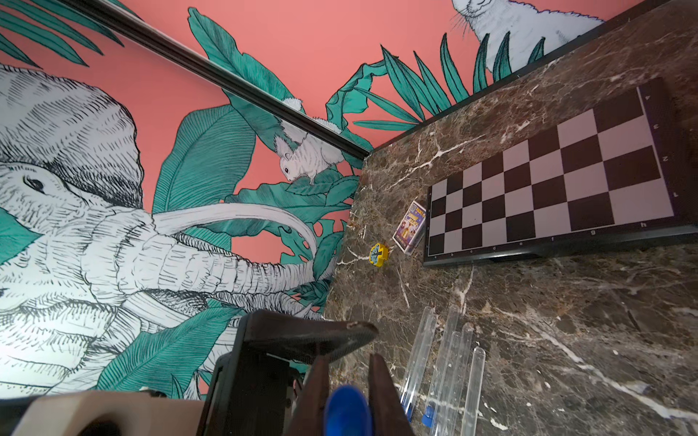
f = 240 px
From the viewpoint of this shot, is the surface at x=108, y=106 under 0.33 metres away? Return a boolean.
False
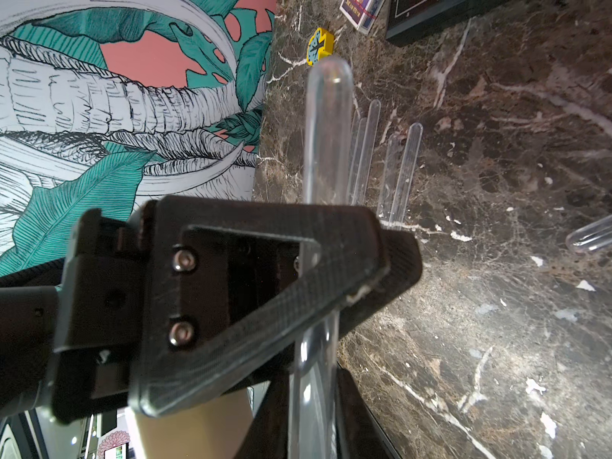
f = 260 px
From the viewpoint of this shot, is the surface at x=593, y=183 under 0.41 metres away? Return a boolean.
True
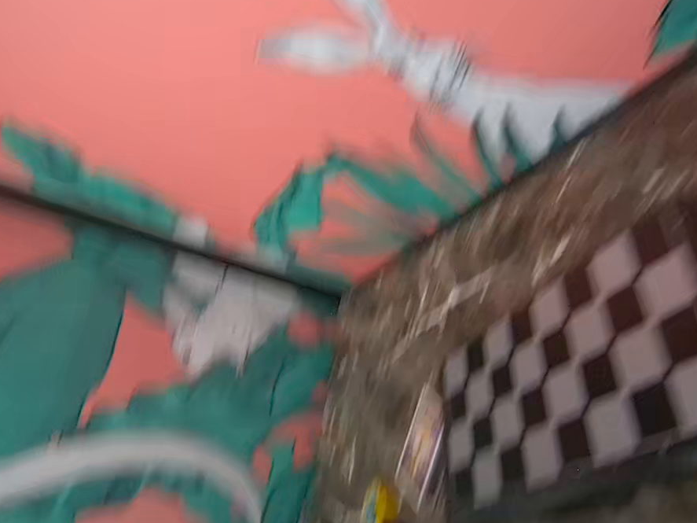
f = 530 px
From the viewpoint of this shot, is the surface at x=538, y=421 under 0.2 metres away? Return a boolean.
False
